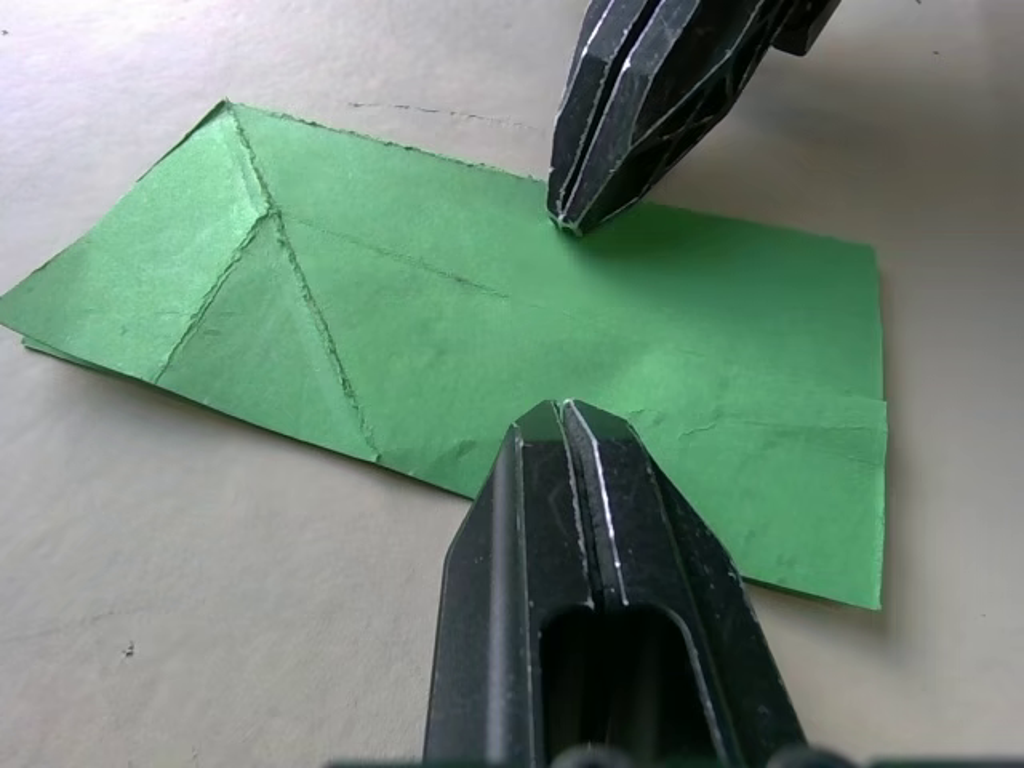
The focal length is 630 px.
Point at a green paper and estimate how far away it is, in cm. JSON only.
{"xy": [372, 300], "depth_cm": 11.2}
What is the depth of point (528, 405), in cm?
10.4
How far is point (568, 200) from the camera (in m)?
0.123
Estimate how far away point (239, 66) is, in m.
0.156
